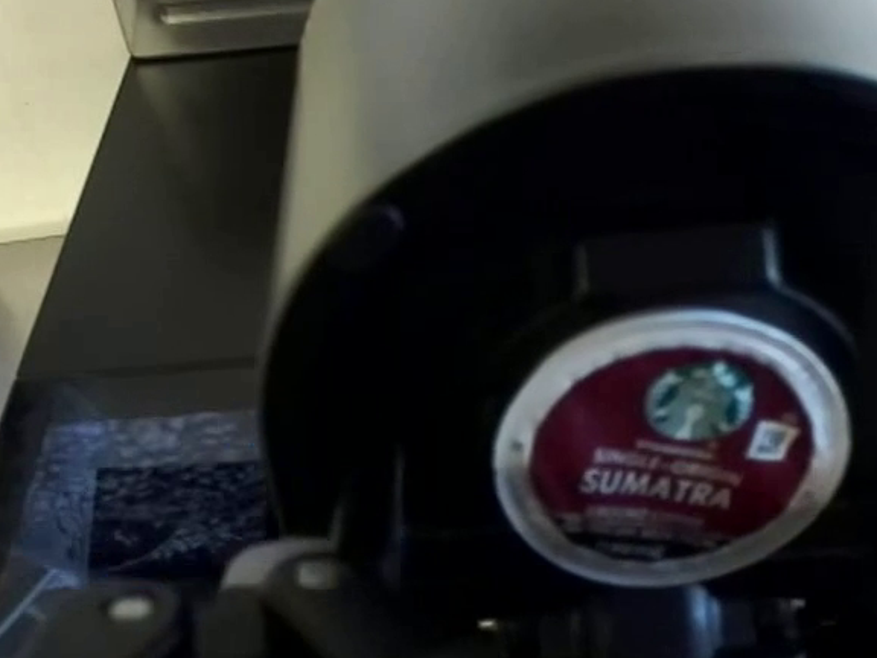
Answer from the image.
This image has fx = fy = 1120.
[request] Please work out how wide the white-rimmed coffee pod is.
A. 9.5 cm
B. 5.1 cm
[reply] B.
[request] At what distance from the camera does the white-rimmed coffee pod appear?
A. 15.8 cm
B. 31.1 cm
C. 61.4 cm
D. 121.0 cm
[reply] A.
